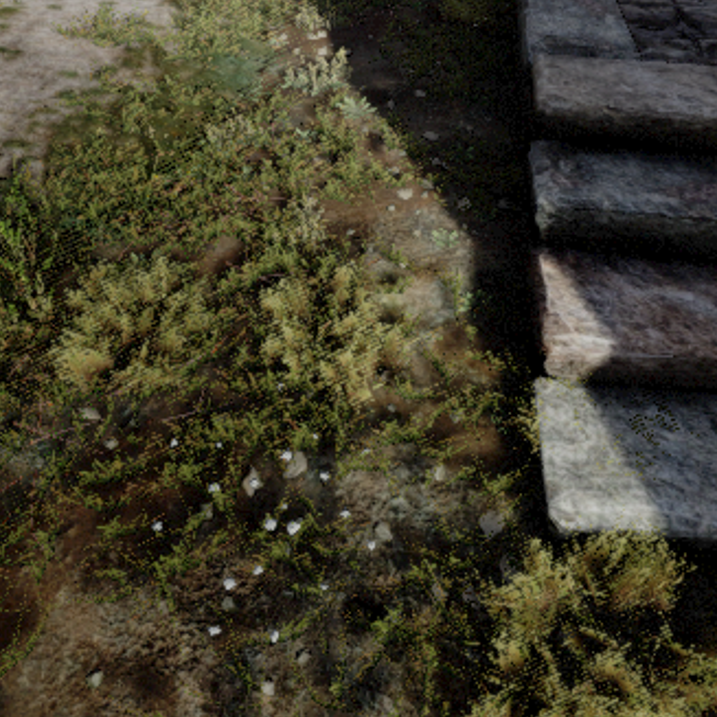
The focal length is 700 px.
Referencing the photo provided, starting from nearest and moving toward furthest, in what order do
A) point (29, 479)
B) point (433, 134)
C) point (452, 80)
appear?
point (29, 479) < point (433, 134) < point (452, 80)

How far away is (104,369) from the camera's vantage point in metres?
3.50

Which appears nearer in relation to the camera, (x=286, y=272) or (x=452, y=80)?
(x=286, y=272)

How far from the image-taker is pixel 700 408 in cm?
333

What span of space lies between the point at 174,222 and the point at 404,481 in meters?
2.14

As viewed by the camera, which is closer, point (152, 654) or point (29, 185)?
point (152, 654)

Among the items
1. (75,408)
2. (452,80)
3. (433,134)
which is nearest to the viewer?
(75,408)

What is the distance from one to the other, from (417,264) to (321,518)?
162 cm

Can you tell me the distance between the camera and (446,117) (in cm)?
510

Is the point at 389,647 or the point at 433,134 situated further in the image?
the point at 433,134

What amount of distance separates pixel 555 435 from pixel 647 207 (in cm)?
133

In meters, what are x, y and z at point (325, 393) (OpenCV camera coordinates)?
(-0.16, 0.15, 3.50)

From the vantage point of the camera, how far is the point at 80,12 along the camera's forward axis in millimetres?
5493

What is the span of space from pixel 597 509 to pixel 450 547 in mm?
618

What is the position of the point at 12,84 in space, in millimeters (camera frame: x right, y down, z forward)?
(-2402, -1911, 4695)

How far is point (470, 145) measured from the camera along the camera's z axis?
4.87 m

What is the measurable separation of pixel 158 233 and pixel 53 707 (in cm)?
234

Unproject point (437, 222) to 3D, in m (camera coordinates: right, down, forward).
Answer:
(0.50, -0.87, 4.32)

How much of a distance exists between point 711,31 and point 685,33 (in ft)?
0.76

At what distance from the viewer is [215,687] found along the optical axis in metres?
2.74

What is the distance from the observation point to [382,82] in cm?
540

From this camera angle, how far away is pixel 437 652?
9.28ft

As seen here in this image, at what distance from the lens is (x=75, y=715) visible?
2684 mm
